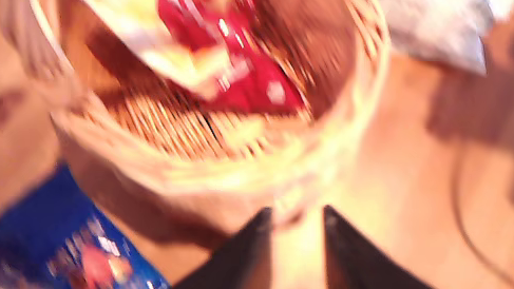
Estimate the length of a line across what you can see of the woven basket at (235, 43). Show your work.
True size ≈ 17.6 cm
Edge pixels: (37, 84), (381, 13)
Size in pixels = √((381 - 37)² + (84 - 13)²) = 351 px
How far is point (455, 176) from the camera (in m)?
0.356
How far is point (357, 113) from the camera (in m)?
0.238
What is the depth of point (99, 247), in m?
0.212
